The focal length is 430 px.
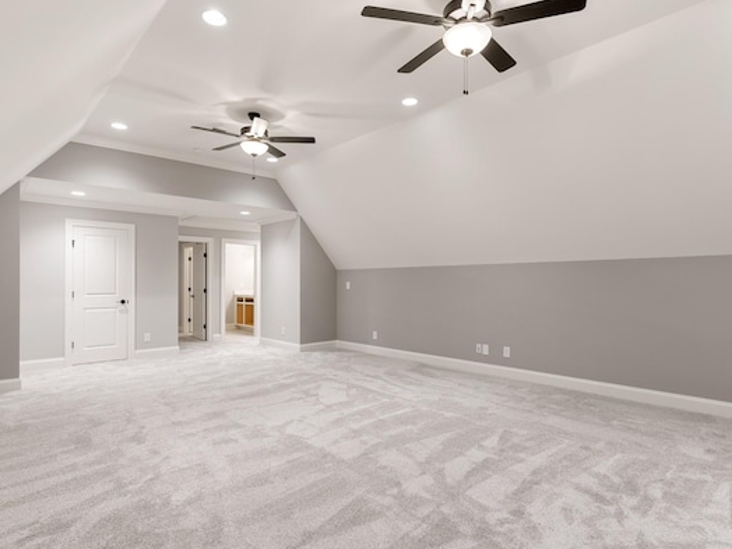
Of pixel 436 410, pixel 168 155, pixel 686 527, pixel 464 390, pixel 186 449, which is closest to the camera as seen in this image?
pixel 686 527

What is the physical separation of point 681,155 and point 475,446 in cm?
280

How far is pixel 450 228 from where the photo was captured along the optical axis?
18.2ft

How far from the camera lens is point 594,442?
3155 mm

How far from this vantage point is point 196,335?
9504 millimetres

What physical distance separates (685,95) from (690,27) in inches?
18.9

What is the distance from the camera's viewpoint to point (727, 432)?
3.34 meters

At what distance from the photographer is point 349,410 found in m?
4.01

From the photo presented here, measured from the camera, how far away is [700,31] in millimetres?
2725

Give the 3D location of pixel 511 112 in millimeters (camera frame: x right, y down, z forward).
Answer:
(1329, -1467, 3886)

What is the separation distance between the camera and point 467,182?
189 inches

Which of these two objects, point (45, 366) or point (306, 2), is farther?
point (45, 366)

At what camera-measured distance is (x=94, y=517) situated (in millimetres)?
2183

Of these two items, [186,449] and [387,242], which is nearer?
[186,449]

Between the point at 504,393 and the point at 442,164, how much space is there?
261 centimetres

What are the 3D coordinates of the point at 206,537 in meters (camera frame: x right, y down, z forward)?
(-0.75, 1.23, 2.01)

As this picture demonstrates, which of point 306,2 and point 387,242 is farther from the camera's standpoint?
point 387,242

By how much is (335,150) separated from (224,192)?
1.87m

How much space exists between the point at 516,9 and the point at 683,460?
3036mm

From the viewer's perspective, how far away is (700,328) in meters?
3.90

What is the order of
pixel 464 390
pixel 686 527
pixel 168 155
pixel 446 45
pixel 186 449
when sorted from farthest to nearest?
pixel 168 155 → pixel 464 390 → pixel 186 449 → pixel 446 45 → pixel 686 527

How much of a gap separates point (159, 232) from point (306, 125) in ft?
11.9

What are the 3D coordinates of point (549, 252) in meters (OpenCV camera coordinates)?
(2.14, -0.26, 4.94)
